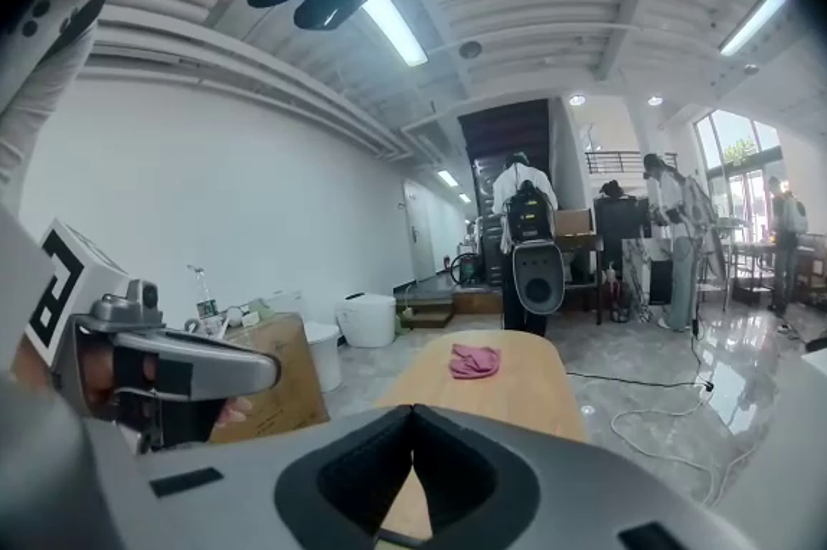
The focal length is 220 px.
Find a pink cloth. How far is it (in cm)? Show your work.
Pixel: (474, 359)
Endpoints: (450, 362), (500, 362)
Size in pixels = 500 − 450 = 50 px
Real size ≈ 15.8 cm
Distance from the camera = focal length × real size / size in pixels = 220 × 15.8 / 50 = 69.5 cm
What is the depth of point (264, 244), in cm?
149.9
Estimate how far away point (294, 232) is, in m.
1.759
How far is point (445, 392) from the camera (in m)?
0.546
